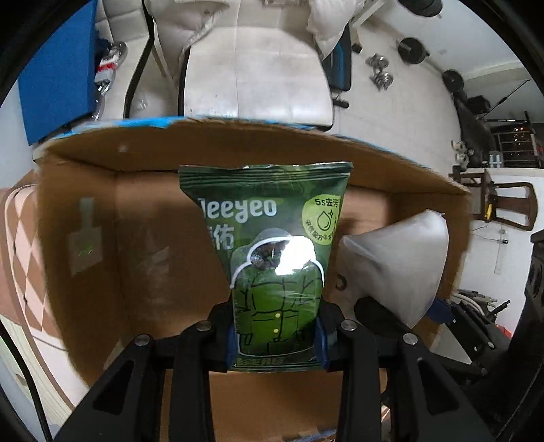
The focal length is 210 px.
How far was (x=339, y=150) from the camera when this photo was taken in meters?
0.101

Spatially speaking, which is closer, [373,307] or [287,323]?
[287,323]

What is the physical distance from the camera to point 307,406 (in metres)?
0.167

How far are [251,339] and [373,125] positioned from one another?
129.4cm

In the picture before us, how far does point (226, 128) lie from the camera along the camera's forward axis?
0.257 ft

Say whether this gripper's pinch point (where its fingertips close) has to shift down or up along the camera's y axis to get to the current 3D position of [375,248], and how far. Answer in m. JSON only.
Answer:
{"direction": "up", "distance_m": 0.025}

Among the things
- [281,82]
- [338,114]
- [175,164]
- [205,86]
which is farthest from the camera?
[338,114]

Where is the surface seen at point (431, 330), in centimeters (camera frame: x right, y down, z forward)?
(17.8, 11.2, 16.6)

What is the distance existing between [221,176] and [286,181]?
0.98 inches

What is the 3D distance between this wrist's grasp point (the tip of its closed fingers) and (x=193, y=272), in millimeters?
90

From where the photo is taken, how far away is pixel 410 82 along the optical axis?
1089mm

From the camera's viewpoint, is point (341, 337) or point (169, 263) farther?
point (169, 263)

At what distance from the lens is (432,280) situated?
10.7cm

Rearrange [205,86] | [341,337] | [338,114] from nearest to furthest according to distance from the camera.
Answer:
[341,337] → [205,86] → [338,114]

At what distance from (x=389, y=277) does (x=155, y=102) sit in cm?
92.4

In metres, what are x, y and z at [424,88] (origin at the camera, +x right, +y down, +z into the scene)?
(1.326, -1.264, 1.142)

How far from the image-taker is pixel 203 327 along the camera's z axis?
7.5 centimetres

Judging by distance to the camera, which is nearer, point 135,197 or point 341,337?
point 341,337

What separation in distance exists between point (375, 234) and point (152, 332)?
0.226 m

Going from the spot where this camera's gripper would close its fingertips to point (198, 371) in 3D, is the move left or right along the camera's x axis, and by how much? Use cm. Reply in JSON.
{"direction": "left", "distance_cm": 2.4}

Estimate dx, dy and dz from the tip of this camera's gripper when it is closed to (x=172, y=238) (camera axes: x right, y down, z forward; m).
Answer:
(-0.091, -0.029, 0.041)

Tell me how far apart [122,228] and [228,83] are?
1.524 ft

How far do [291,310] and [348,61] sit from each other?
4.077ft

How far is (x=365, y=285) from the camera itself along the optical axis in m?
0.114

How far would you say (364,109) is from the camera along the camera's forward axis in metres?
0.988

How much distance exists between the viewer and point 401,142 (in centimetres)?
109.4

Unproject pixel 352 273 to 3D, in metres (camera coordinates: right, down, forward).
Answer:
(0.048, 0.026, 0.120)
